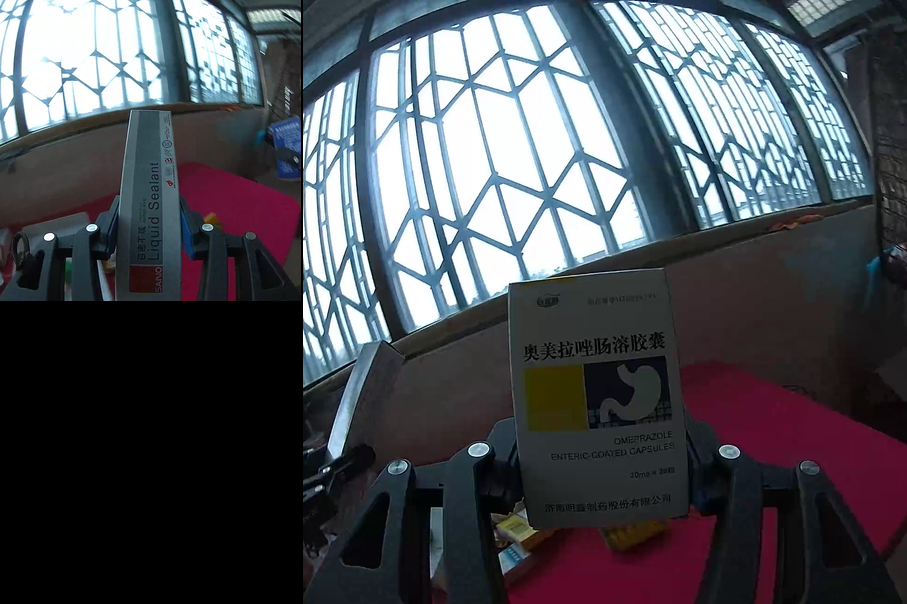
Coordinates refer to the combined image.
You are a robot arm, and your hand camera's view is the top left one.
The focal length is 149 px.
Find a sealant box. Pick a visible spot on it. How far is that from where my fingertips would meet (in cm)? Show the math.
Where the fingertips would meet: at (149, 198), depth ≈ 13.1 cm
Sealant box: at (151, 203), depth ≈ 9.8 cm
Ahead = object depth − fingertip depth = 9.8 − 13.1 = -3.3 cm
Right of the fingertips ≈ 0.1 cm
Down from the fingertips ≈ -0.5 cm
Straight-line distance = √(ahead² + right² + down²) = √((-3.3)² + 0.1² + (-0.5)²) = 3.3 cm
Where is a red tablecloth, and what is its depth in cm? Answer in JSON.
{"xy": [235, 203], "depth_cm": 40.9}
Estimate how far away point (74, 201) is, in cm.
49.9
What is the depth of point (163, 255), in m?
0.076
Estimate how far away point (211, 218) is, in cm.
33.2
